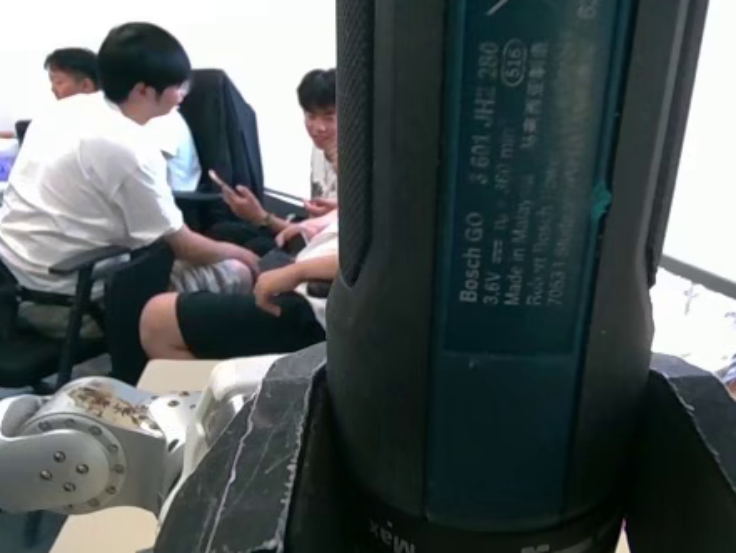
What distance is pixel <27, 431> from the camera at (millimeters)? Approximately 331 millimeters
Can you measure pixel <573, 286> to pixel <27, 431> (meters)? Approximately 0.335 meters
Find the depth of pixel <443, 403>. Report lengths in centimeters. Approximately 6.5 centimeters
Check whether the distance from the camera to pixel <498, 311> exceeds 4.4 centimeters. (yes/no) Yes
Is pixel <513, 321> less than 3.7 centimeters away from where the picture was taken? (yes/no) No
